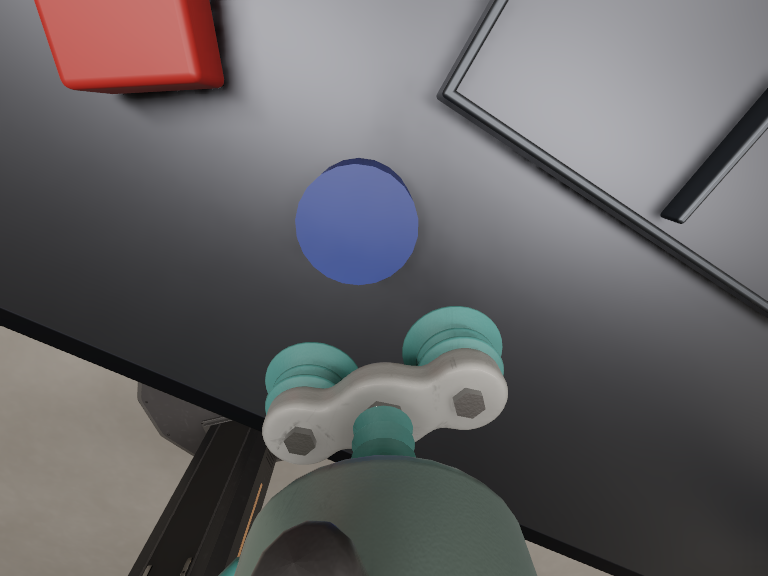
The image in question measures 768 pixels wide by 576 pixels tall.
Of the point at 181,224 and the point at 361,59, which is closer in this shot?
the point at 361,59

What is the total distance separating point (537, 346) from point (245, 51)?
0.356 meters

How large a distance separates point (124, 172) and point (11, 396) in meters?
1.727

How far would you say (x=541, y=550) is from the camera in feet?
6.067

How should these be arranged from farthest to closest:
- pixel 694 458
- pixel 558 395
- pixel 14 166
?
pixel 694 458 > pixel 558 395 > pixel 14 166

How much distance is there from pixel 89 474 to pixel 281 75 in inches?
78.47

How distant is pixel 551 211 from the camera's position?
0.332 metres

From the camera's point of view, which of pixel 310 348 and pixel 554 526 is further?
pixel 554 526

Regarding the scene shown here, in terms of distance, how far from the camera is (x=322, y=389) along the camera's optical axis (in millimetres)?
114

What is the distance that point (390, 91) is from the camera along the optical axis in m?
0.295

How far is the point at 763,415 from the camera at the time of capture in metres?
0.422

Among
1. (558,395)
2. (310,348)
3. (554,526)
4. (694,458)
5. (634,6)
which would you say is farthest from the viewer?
(554,526)

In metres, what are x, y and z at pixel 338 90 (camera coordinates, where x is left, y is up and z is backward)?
(0.034, 0.149, -0.294)

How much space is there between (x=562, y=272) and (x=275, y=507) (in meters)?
0.346

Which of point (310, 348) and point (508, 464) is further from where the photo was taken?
point (508, 464)

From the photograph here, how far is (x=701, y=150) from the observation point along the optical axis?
31.4 centimetres

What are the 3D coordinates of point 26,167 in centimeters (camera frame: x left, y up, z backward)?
(28.7, 9.7, -31.3)

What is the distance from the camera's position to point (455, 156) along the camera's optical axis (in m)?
0.314

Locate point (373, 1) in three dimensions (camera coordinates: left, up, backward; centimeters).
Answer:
(0.7, 20.0, -27.3)

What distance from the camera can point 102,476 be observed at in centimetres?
162.9

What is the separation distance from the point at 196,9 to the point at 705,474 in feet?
2.184

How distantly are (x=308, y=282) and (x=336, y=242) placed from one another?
80 millimetres

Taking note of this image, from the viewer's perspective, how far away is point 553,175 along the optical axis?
0.316 meters
